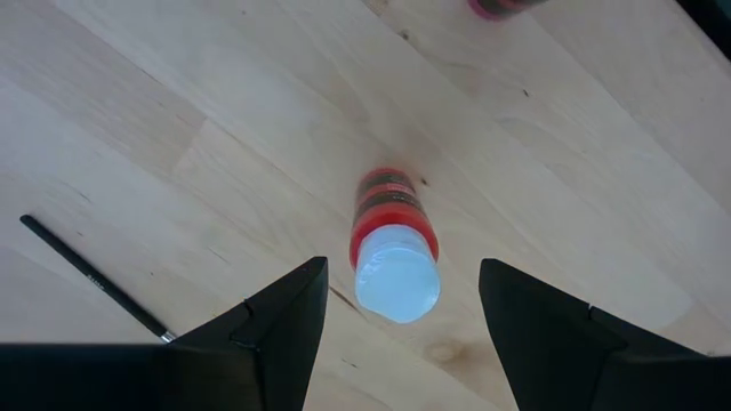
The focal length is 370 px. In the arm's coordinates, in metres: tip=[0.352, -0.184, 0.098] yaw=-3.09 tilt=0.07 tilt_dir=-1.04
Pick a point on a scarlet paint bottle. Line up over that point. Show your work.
Scarlet paint bottle: at (388, 244)
Where the gripper would land: (402, 267)
Error right in the picture ≈ -0.005 m
Error up in the picture ≈ 0.006 m
Picture right, in the arm's axes = (cos(yaw), sin(yaw)) = (cos(-3.09), sin(-3.09)) = (-0.999, -0.052)
Picture up, in the arm's axes = (-sin(yaw), cos(yaw)) = (0.052, -0.999)
Move = error right * picture right + error up * picture up = -0.005 * (-0.999, -0.052) + 0.006 * (0.052, -0.999) = (0.005, -0.006) m
New position = tip + move = (0.352, -0.184) + (0.005, -0.006) = (0.357, -0.190) m
Length of the move = sqrt(0.005^2 + (-0.006)^2) = 0.008 m
Lined up before the move (within 0.02 m)? 0.008 < 0.02, so yes
